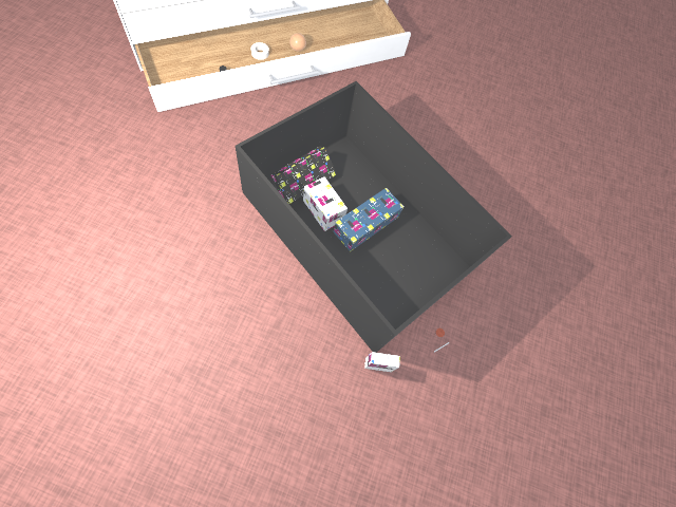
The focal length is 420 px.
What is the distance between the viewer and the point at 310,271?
113.9 centimetres

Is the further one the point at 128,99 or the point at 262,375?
the point at 128,99

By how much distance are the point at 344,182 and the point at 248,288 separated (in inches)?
17.45

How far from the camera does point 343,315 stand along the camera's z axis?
1.114 metres

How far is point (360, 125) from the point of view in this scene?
49.65 inches

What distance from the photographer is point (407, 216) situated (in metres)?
1.269

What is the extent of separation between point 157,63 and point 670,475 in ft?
6.217

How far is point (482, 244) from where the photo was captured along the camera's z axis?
1.122 metres

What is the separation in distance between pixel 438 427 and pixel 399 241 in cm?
51.1

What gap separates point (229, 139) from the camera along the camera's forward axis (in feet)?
4.281

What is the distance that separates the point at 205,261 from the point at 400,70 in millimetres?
983

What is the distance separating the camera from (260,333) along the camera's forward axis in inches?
42.40

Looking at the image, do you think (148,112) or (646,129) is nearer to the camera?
(148,112)

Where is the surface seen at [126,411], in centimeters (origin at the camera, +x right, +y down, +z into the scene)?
(-49.1, 36.6, 96.8)

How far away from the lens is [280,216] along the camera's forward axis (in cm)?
106.5

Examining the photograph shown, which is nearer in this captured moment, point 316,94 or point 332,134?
point 332,134

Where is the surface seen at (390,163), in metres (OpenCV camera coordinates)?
(0.157, -0.270, 1.250)

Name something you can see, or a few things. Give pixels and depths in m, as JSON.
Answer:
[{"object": "box", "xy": [382, 361], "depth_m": 1.000}]
